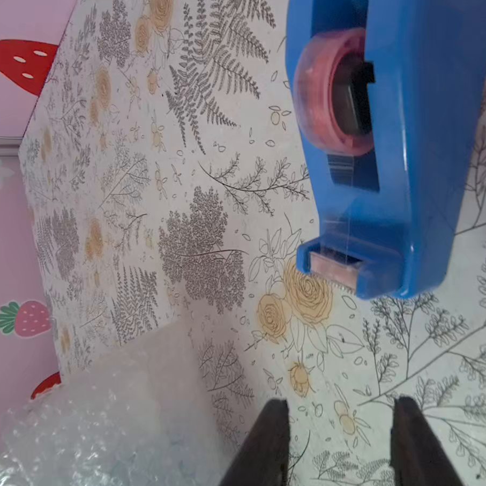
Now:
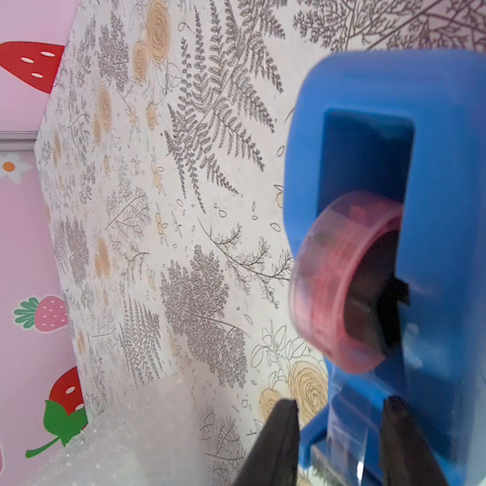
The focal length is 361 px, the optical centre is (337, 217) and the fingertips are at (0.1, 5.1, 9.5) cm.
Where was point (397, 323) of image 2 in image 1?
[368, 105]
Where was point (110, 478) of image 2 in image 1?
[126, 386]
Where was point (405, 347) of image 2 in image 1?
[373, 125]
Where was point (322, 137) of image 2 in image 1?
out of view
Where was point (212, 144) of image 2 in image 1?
[212, 89]
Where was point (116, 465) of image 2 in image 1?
[130, 377]
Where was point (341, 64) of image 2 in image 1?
out of view
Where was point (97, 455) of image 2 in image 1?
[112, 365]
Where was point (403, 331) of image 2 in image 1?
[372, 108]
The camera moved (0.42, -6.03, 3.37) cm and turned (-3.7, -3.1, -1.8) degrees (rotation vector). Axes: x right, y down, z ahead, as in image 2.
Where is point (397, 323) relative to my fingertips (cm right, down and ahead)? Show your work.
In image 1: (368, 105)
Lens distortion: small
Without the rotation = (368, 105) rotated by (3.7, 3.1, 1.8) degrees = (393, 79)
Parallax in y = 79 - 323 = -244 px
Pixels from centre = 79 - 217 = -138 px
Depth = (focal length × move down - pixels from centre × move ahead) / parallax = (361 × (-6.03) - (-138) × 3.37) / (-244) = (-2176.83 - (-465.06)) / (-244) = -1711.77 / (-244) = 7.0 cm
Right of the camera ≈ 1.2 cm
Down from the camera ≈ 1.9 cm
Offset = (right, down, depth) - fingertips = (1.2, 1.9, 7.0) - (0.1, 5.1, 9.5) = (1.1, -3.2, -2.5) cm
Would closing now pinch that exact spot? no
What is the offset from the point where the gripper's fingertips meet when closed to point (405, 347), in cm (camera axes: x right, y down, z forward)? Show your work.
In image 1: (373, 125)
Lens distortion: small
Without the rotation = (373, 125) rotated by (3.7, 3.1, 1.8) degrees = (397, 100)
Parallax in y = 100 - 347 = -247 px
Pixels from centre = 100 - 217 = -117 px
Depth = (focal length × move down - pixels from centre × move ahead) / parallax = (361 × (-6.03) - (-117) × 3.37) / (-247) = (-2176.83 - (-394.29)) / (-247) = -1782.54 / (-247) = 7.2 cm
Right of the camera ≈ 1.4 cm
Down from the camera ≈ 2.4 cm
Offset = (right, down, depth) - fingertips = (1.4, 2.4, 7.2) - (0.1, 5.1, 9.5) = (1.3, -2.7, -2.3) cm
Would closing now pinch that exact spot? no
